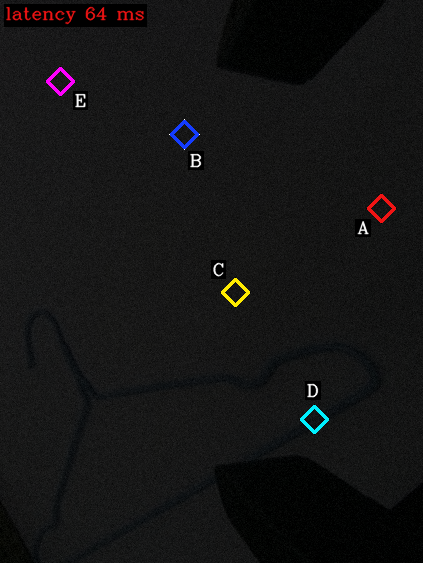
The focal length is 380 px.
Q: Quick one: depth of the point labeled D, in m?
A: about 0.211m
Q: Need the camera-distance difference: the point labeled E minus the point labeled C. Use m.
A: about 0.078m
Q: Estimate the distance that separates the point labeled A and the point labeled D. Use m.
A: about 0.118m
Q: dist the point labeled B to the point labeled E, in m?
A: about 0.136m
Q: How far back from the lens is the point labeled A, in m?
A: about 0.190m
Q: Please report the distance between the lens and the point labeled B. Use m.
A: about 0.251m
